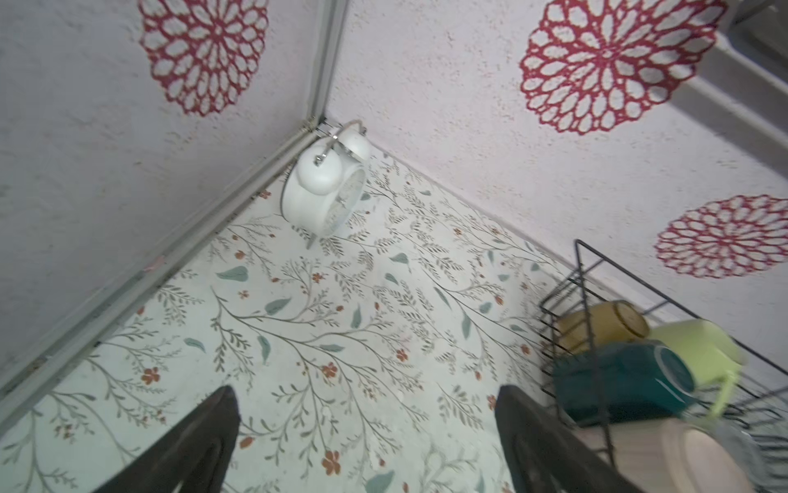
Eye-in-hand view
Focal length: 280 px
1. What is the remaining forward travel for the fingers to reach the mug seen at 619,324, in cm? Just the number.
20.1
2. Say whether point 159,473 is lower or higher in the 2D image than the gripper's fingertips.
lower
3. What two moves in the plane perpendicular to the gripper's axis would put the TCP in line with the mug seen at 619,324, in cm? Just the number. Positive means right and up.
[+30.6, -15.0]
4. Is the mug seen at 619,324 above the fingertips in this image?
yes
